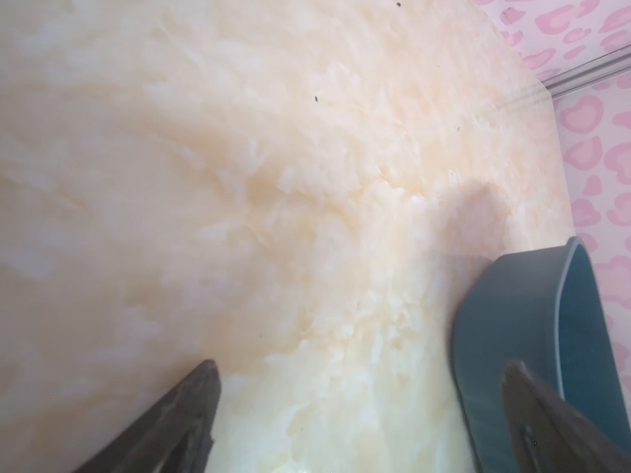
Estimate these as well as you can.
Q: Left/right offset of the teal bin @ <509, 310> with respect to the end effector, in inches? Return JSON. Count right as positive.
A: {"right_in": 3.7}
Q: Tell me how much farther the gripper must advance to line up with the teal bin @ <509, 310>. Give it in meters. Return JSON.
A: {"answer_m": 0.071}
